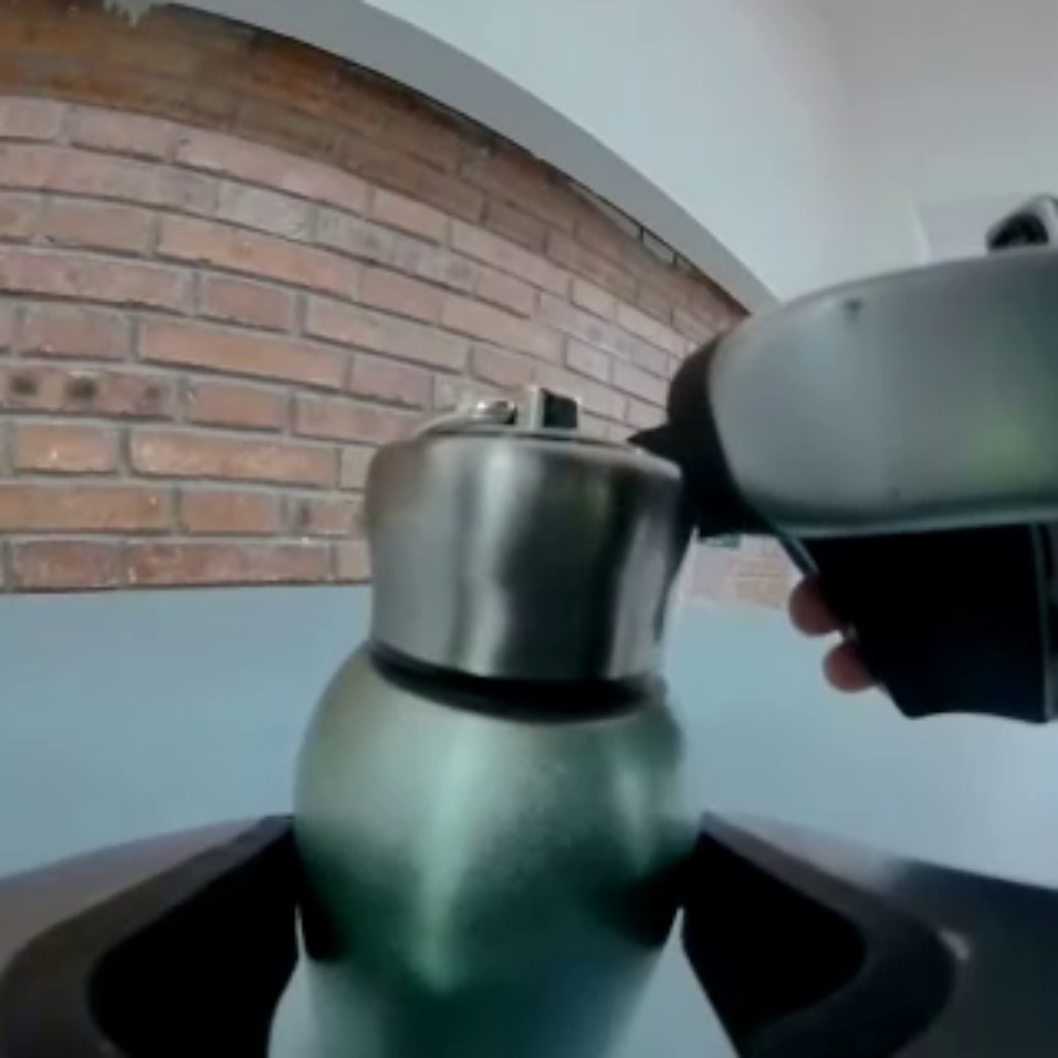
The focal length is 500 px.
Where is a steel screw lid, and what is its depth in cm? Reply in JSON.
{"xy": [519, 552], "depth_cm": 7.2}
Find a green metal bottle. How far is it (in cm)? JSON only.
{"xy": [499, 834], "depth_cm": 7.4}
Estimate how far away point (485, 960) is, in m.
0.07
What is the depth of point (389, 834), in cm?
7.6
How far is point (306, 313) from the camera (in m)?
0.52
